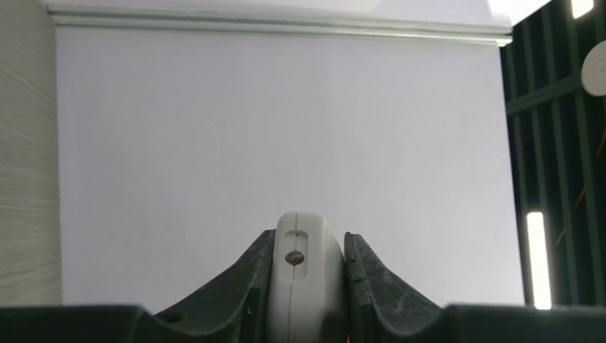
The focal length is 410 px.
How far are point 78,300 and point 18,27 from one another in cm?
42.6

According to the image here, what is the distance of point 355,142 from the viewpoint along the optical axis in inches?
33.63

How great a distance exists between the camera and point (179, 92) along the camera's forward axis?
0.783 metres

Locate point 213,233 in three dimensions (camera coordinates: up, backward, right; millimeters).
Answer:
(-115, -766, -166)

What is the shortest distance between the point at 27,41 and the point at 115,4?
0.182m

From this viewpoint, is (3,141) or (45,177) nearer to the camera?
(3,141)

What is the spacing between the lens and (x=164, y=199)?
2.464ft

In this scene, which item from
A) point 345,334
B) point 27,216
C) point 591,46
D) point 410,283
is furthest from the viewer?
point 591,46

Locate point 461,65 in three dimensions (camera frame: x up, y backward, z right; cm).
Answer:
(24.0, -93.7, 36.2)

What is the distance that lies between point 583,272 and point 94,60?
2.441m

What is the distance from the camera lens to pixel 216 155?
2.578 feet

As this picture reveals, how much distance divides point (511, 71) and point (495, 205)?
198.8cm

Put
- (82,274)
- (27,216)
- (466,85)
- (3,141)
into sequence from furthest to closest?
(466,85) → (82,274) → (27,216) → (3,141)

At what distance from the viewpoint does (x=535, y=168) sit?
2400 mm

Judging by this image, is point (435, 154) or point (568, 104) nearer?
point (435, 154)

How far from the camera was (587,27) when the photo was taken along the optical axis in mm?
2034

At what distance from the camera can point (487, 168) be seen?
918 millimetres

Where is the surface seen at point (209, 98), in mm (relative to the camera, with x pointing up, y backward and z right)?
(138, -795, -177)

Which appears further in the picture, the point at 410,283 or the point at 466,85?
the point at 466,85

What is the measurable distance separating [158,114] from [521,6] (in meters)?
0.754

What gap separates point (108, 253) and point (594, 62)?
2.170m

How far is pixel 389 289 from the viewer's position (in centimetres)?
9.0

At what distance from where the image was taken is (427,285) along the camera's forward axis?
0.849 meters
